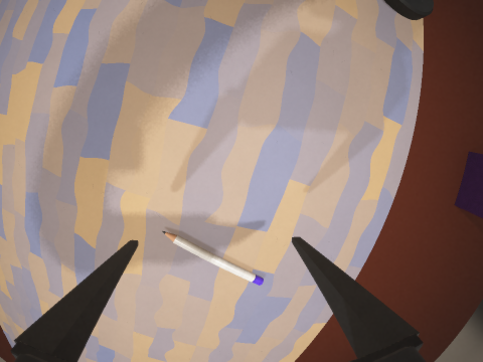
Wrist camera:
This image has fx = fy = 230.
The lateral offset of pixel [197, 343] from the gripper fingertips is 0.7 inches left.
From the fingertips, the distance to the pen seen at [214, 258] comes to 1.9 inches.
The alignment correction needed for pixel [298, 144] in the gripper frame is 2.5 inches right and 2.4 inches up.
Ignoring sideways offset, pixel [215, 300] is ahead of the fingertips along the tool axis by 1.7 inches.
